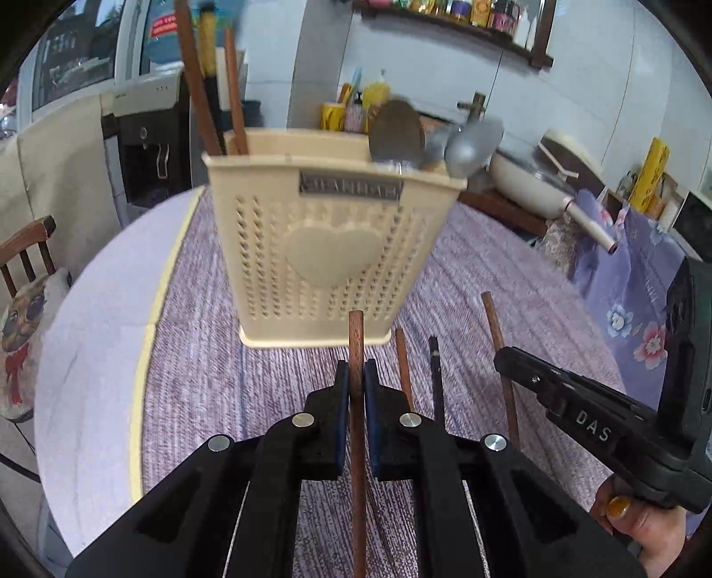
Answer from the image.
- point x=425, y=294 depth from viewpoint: 293mm.
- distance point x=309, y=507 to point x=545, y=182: 765mm.
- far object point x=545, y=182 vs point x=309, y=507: Point x=545, y=182.
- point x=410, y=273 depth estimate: 179mm.
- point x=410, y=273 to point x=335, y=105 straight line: 906mm.
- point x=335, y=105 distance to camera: 786mm.
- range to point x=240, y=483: 60mm.
